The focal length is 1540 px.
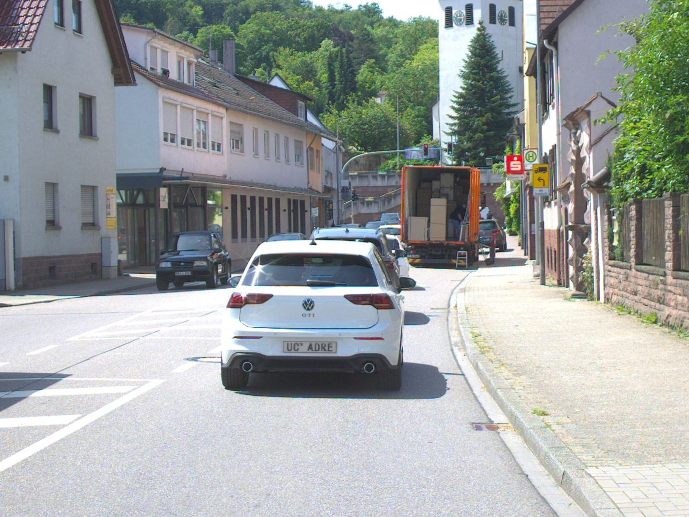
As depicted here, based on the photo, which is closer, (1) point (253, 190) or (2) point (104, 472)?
(2) point (104, 472)

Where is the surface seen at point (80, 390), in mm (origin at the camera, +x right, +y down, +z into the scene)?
(-2497, 1243, 14607)

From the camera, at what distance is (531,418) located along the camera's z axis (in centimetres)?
1202

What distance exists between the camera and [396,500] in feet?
28.8

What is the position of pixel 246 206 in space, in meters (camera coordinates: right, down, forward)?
(-4.48, -2.34, 69.98)

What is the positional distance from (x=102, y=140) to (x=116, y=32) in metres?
3.96

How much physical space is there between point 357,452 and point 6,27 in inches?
1391

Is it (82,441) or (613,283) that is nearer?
(82,441)

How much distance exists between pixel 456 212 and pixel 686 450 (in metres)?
49.2

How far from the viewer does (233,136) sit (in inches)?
2598

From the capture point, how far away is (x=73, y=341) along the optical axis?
71.4ft

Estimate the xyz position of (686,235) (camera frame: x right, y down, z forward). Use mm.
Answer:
(4601, -310, 20668)

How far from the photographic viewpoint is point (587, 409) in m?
12.6

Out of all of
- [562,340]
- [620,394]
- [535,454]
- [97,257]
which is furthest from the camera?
[97,257]

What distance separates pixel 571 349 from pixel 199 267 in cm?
2666

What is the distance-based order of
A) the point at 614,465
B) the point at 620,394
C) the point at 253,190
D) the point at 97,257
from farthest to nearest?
the point at 253,190 > the point at 97,257 > the point at 620,394 > the point at 614,465

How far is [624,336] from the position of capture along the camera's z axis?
20.7 meters

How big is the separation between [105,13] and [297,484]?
4277cm

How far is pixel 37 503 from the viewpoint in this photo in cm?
862

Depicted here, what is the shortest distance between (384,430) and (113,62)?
40.8 meters

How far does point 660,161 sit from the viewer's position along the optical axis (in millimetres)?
24354

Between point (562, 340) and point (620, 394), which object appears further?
point (562, 340)

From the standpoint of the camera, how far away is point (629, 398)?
1329cm
